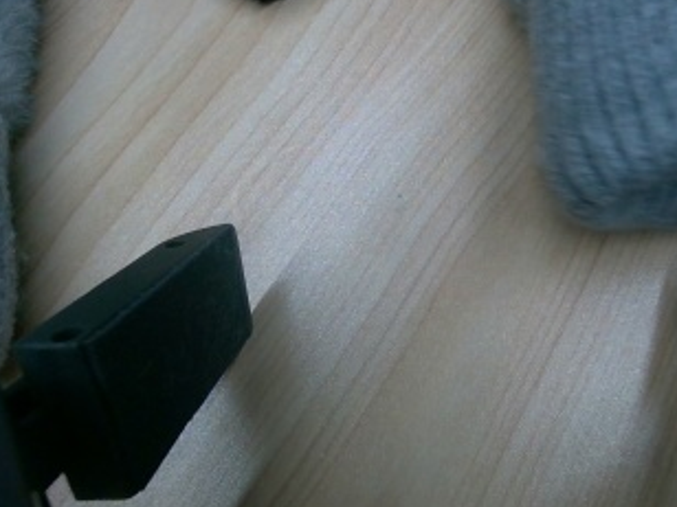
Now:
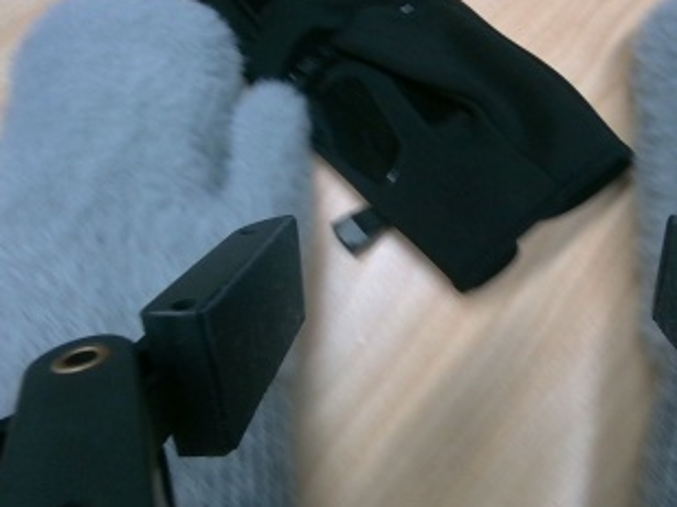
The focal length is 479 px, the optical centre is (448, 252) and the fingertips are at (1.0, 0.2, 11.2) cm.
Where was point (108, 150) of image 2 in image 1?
out of view
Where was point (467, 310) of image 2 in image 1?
[271, 21]
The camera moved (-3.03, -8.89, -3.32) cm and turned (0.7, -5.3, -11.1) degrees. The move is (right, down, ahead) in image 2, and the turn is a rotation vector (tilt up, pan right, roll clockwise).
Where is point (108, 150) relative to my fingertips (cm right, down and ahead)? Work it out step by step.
In image 1: out of view, so can't triangulate
Estimated depth: about 15.9 cm
Right of the camera: about -11.4 cm
Down from the camera: about -3.5 cm
From the fingertips = (right, down, depth) - fingertips = (-11.4, -3.5, 15.9) - (1.0, 0.2, 11.2) = (-12.4, -3.7, 4.7) cm
Would closing now pinch that exact spot? no
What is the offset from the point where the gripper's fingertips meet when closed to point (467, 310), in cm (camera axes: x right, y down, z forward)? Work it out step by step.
In image 1: (271, 21)
Lens distortion: small
Without the rotation = (271, 21) rotated by (-0.7, 5.3, 11.1) degrees = (366, 9)
Shift in y = 9 - 310 = -301 px
Pixels from centre = 9 - 252 = -243 px
Depth = (focal length * move down - pixels from centre * move ahead) / shift = (479 * (-8.89) - (-243) * (-3.32)) / (-301) = (-4258.31 - 806.76) / (-301) = -5065.07 / (-301) = 16.8 cm
Right of the camera = (x - centre x) * depth / focal length = (467 - 448) * 16.8 / 479 = 0.7 cm
Down from the camera = (y - centre y) * depth / focal length = (310 - 252) * 16.8 / 479 = 2.0 cm
From the fingertips = (right, down, depth) - fingertips = (0.7, 2.0, 16.8) - (1.0, 0.2, 11.2) = (-0.3, 1.8, 5.6) cm
Would closing now pinch that exact spot? no
